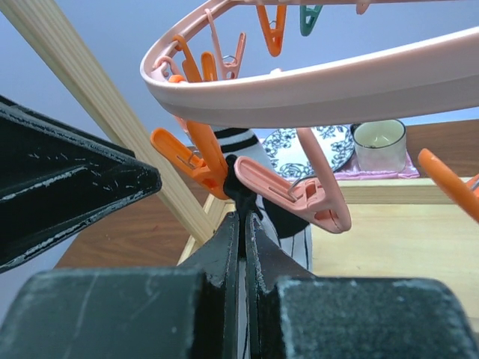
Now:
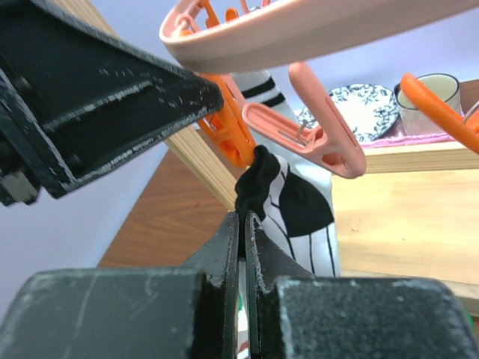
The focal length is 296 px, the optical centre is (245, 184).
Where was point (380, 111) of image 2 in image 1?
[337, 146]
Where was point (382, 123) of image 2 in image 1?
[338, 156]
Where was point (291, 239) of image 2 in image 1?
hidden
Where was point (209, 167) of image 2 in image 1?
[175, 191]
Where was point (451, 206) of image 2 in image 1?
[399, 237]
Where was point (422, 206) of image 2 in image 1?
[374, 237]
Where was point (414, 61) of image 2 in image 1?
hidden
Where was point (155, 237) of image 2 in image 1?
[107, 261]
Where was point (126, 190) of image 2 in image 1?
hidden
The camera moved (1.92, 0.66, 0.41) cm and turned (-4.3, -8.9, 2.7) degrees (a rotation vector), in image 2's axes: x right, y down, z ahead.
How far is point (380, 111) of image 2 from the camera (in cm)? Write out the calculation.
Match in image 1: (337, 146)
Lens distortion: small
Corrected for the turn = (337, 146) rotated by (4.3, 8.9, -2.7) degrees = (389, 114)
Disparity in x = 389 - 380 = 9 px, too small to triangulate
Estimated depth ≈ 60.2 cm
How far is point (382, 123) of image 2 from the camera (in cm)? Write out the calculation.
Match in image 1: (338, 156)
Lens distortion: small
Corrected for the turn = (338, 156) rotated by (4.3, 8.9, -2.7) degrees = (391, 125)
Disparity in x = 391 - 382 = 9 px, too small to triangulate
Estimated depth ≈ 57.7 cm
